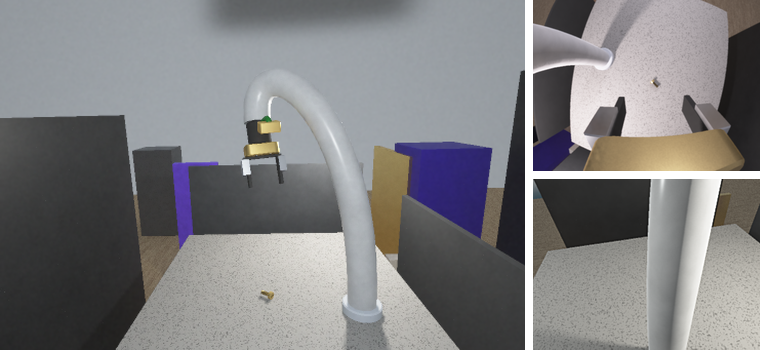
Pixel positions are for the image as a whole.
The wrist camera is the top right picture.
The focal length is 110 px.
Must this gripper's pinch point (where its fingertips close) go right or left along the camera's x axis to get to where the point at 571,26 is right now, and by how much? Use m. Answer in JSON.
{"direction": "left", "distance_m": 0.429}

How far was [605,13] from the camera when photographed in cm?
40.3

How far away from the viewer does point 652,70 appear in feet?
1.346

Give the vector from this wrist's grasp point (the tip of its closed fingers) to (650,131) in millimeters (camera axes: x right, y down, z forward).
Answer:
(6, 169, 300)

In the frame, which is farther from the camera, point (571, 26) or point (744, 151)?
point (571, 26)

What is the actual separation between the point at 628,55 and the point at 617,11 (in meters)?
0.221

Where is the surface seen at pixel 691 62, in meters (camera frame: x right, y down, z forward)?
(0.176, -0.092, 0.400)

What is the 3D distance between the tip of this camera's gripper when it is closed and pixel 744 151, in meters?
0.584

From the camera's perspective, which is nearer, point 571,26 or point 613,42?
point 613,42

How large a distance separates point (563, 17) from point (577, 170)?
2.575 feet

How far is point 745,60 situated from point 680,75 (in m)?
0.468

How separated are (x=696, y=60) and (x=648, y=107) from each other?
26.6 cm

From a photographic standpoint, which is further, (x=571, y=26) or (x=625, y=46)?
(x=571, y=26)

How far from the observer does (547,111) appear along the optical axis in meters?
0.395

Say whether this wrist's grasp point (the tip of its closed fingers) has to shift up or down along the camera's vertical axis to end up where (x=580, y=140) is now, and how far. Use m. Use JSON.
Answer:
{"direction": "down", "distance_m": 0.269}

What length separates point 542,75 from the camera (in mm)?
339

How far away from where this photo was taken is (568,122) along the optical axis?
595 millimetres

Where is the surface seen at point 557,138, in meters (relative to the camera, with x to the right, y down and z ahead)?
(-1.409, 0.829, 1.165)

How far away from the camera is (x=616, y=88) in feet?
1.385

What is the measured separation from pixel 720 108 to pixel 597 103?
2.507 feet

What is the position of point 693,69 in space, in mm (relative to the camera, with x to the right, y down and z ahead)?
(187, -62, 402)

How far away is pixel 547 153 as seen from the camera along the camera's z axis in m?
0.787

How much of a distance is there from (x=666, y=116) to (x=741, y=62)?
57.6cm

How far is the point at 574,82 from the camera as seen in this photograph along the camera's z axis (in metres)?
0.431

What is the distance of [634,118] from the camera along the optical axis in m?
0.426
